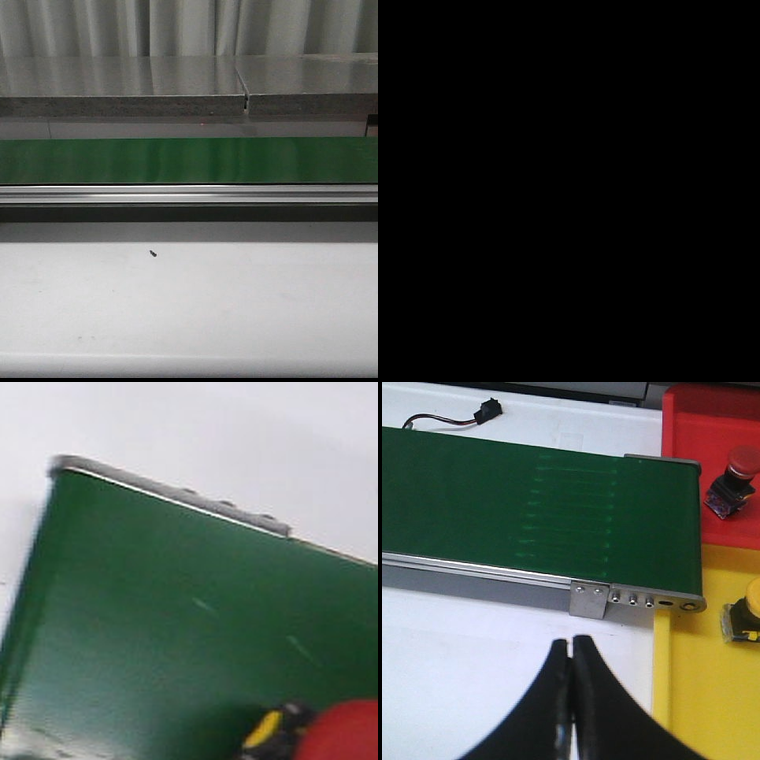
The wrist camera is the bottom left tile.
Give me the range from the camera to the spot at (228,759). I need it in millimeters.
250 millimeters.
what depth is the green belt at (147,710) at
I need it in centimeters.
24.9 centimeters.
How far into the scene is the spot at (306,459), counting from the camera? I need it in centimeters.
35.3 centimeters.
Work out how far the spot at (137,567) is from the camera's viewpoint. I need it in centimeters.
25.7 centimeters.
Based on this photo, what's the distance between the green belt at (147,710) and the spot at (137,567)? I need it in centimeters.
4.4 centimeters.
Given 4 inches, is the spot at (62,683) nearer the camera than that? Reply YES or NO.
NO.
